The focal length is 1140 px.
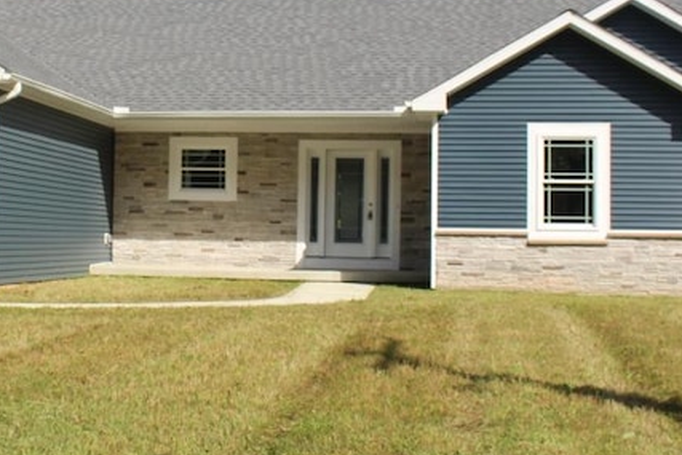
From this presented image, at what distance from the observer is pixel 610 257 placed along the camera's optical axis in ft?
57.1

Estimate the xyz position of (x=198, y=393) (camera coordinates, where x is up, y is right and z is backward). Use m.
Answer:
(-1.07, -0.92, -7.34)

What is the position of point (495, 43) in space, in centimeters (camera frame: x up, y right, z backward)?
(335, 278, -2113)

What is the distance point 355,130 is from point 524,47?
3.41 m

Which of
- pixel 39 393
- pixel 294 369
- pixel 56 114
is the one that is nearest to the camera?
pixel 39 393

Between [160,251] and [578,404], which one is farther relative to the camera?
[160,251]

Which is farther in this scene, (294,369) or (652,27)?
(652,27)

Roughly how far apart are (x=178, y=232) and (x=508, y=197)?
5.82 metres

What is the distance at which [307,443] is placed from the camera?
242 inches

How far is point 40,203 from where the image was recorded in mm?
16565

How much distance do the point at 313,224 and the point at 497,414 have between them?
1279cm

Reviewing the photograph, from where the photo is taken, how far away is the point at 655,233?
17.4m

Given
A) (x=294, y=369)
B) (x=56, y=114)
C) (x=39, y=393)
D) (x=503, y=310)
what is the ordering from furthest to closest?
1. (x=56, y=114)
2. (x=503, y=310)
3. (x=294, y=369)
4. (x=39, y=393)

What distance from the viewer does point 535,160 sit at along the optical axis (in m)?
17.4

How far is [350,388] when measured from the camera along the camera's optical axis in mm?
7818

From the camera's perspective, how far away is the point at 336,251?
1987 centimetres

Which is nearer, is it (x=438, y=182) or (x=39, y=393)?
(x=39, y=393)

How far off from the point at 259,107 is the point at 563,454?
43.0 ft

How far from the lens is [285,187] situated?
1974 cm

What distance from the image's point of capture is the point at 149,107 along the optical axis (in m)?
18.9

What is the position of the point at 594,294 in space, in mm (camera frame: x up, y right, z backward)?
(-948, 3616, -17148)

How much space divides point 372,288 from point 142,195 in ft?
16.6

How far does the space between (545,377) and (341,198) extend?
11.6m
